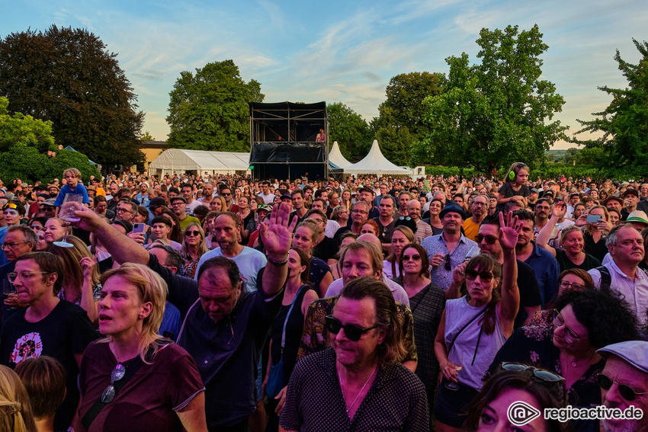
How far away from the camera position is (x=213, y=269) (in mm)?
2746

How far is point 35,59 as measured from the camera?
37.2 metres

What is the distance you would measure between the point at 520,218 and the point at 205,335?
3207 mm

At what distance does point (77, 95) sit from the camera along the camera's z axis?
1539 inches

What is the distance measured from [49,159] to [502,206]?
796 inches

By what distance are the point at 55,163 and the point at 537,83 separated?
25528mm

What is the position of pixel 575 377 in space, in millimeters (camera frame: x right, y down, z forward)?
(1235, 795, 2365)

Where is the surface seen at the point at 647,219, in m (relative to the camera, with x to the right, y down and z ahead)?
(3.53, 0.03, 5.25)

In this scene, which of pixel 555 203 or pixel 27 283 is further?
pixel 555 203

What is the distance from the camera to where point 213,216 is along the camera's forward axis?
6367 mm

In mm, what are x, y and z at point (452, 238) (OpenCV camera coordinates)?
(1390, 248, 5207)

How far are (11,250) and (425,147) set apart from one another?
92.3ft

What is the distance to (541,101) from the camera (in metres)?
28.0

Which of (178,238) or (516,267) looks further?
(178,238)

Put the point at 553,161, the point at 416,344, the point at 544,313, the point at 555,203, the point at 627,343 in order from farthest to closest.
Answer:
the point at 553,161
the point at 555,203
the point at 416,344
the point at 544,313
the point at 627,343

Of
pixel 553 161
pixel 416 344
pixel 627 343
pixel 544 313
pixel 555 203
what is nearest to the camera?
pixel 627 343

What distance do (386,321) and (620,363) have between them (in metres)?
0.92

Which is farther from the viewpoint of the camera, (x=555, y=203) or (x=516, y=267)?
(x=555, y=203)

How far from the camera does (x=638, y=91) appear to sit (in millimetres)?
28281

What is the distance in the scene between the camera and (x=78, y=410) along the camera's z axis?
232cm

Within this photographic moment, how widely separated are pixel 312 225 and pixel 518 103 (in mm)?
26777

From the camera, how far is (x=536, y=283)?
351 centimetres

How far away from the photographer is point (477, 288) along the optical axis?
125 inches
